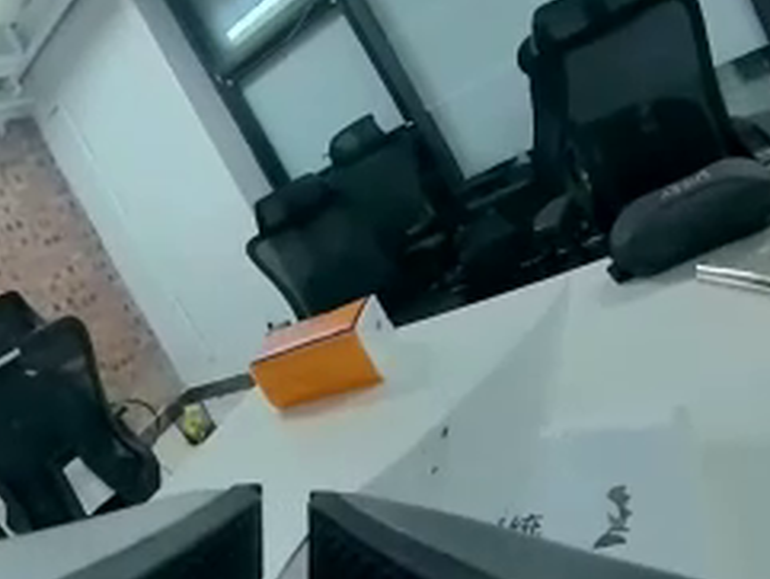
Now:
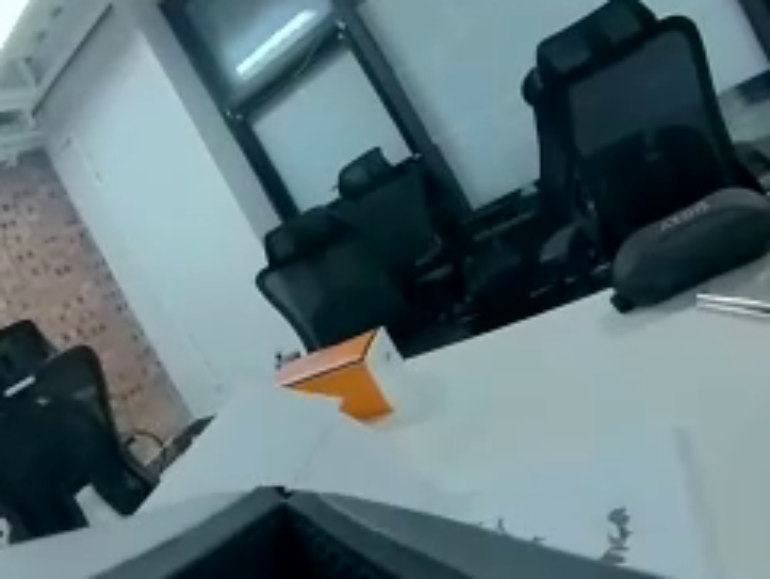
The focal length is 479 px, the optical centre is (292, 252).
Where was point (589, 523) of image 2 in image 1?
[589, 502]
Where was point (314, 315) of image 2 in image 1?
[305, 282]
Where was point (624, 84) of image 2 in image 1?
[621, 54]
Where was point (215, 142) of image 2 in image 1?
[205, 108]
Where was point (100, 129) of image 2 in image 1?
[88, 96]
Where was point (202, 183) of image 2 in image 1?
[192, 150]
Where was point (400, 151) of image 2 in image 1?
[393, 118]
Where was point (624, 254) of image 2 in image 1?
[622, 223]
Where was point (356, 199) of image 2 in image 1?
[347, 167]
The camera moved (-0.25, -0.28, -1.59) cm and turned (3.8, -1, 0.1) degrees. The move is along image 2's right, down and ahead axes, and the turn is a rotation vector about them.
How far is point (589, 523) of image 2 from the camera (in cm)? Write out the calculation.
In image 1: (589, 502)
Lens distortion: too large to triangulate
Depth ≈ 22.6 cm
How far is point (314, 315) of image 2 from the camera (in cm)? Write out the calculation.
In image 1: (305, 282)
Lens distortion: small
Without the rotation = (305, 282) rotated by (-3.8, 1, -0.1) degrees = (314, 314)
Shift in y = 314 − 315 = -1 px, too small to triangulate
Depth ≈ 184.6 cm
